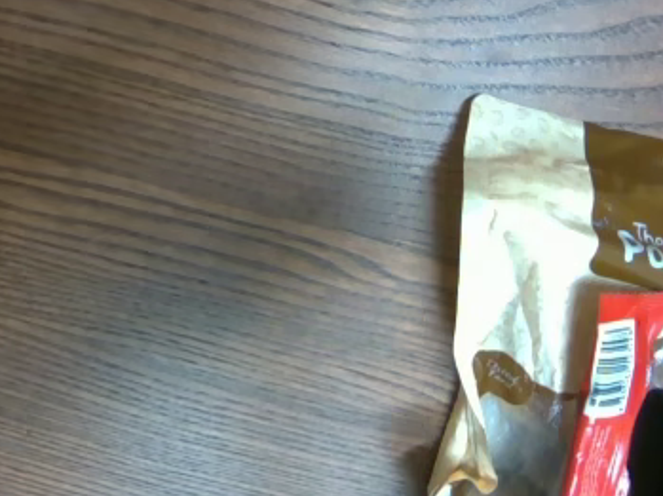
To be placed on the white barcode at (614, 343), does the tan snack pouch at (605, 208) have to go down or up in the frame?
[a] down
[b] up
a
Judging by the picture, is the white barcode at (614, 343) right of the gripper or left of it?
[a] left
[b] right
b
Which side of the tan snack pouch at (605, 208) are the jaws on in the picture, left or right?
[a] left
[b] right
a
